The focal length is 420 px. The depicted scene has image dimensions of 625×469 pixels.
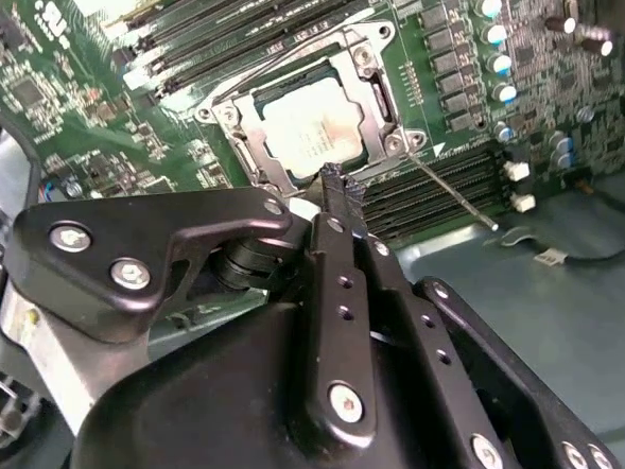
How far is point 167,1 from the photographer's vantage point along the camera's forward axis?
0.584ft

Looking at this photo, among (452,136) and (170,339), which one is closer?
(452,136)

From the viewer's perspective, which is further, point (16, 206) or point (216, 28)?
point (16, 206)

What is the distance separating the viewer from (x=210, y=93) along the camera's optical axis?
20.1cm

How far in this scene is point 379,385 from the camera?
79 mm

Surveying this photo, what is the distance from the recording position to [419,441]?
0.072m

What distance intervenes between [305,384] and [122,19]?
187 millimetres

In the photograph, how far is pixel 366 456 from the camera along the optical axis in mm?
64

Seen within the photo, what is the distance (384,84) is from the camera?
19.4 cm

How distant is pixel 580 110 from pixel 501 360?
171 millimetres

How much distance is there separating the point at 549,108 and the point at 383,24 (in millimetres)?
95

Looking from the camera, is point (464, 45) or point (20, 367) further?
point (464, 45)

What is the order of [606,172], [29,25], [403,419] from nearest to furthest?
[403,419], [29,25], [606,172]

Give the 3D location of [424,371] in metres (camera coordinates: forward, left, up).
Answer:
(0.078, -0.021, -0.025)

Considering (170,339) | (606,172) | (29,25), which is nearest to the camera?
(29,25)

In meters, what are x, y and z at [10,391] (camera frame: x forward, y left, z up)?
(0.228, 0.168, -0.087)

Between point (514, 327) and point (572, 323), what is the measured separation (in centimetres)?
2.2

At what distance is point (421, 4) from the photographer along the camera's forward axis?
0.601 feet

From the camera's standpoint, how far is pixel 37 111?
20.4 cm

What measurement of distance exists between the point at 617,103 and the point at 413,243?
0.123 metres

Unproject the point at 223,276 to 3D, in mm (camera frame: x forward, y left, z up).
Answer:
(108, 23, -11)

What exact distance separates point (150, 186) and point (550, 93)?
0.211 meters

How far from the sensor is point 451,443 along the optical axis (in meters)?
0.066
